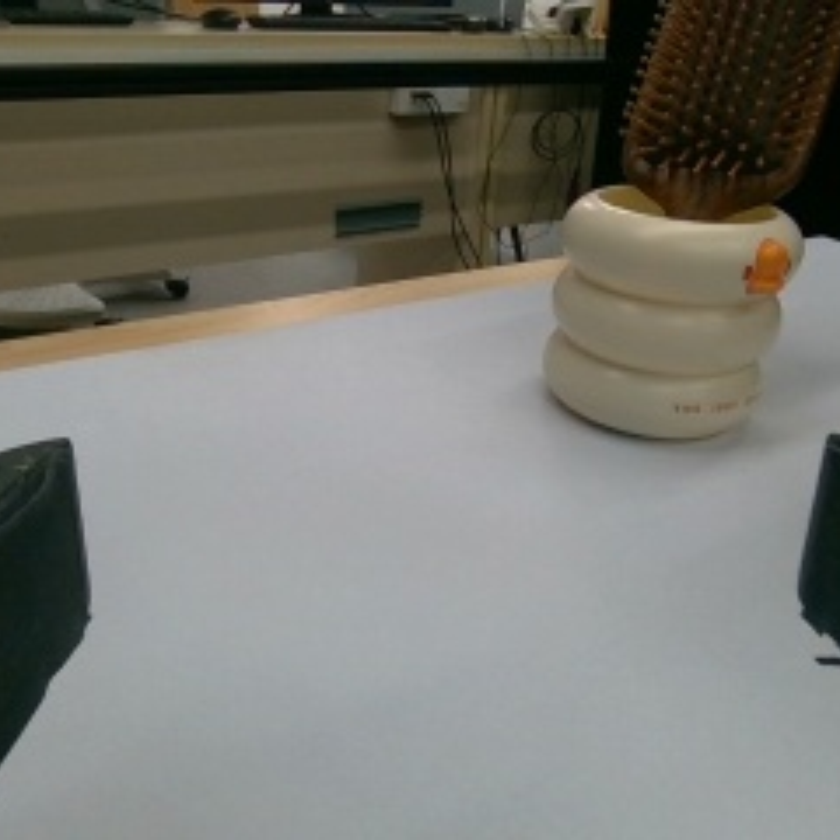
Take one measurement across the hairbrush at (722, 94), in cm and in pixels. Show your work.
True size ≈ 8.3 cm
Opposite edges: (641, 70), (822, 125)
Size in pixels = √((822 − 641)² + (125 − 70)²) = 189 px
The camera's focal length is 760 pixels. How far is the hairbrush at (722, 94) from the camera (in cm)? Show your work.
Depth = focal length × true size ÷ size in pixels = 760 × 8.3 ÷ 189 = 33.4 cm
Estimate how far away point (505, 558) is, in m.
0.273
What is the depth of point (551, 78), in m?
1.352
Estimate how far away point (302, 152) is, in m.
1.507
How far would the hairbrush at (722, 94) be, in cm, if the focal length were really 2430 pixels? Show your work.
Depth = focal length × true size ÷ size in pixels = 2430 × 8.3 ÷ 189 = 106.7 cm
